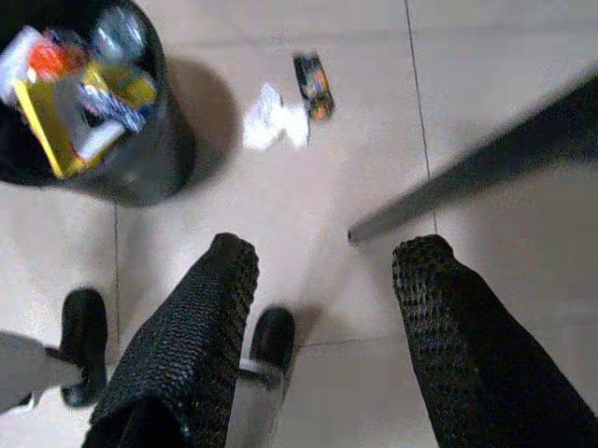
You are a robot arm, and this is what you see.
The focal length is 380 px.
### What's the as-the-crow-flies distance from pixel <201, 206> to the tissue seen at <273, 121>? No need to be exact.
About 19 cm, straight-line.

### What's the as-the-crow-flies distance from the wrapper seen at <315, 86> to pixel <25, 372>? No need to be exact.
About 56 cm, straight-line.

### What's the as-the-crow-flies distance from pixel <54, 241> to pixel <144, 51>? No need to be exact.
About 35 cm, straight-line.

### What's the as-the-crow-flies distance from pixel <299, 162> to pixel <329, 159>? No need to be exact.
About 5 cm, straight-line.

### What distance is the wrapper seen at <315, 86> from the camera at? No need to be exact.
About 63 cm.

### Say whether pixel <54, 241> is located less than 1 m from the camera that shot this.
yep

